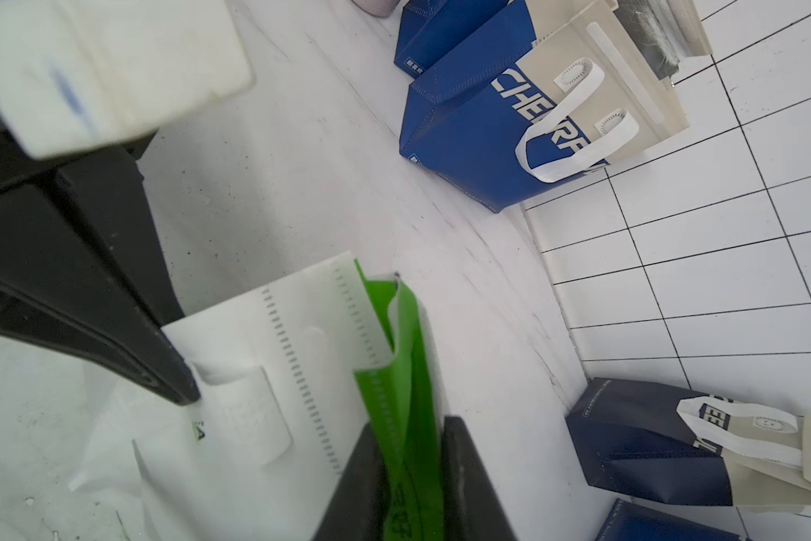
<question>Before grasping the takeout bag located at (515, 115), what lateral and vertical alignment move is needed?</question>
<answer>It needs 10.6 cm right and 1.0 cm up.</answer>
<question>how far the handle located at (593, 152) from gripper fingers</question>
<answer>40.1 cm, roughly.</answer>
<question>Is the takeout bag located at (515, 115) beyond where the jaws end up after a 20 cm advance along their pointing direction? Answer yes or no.</question>
<answer>Yes.</answer>
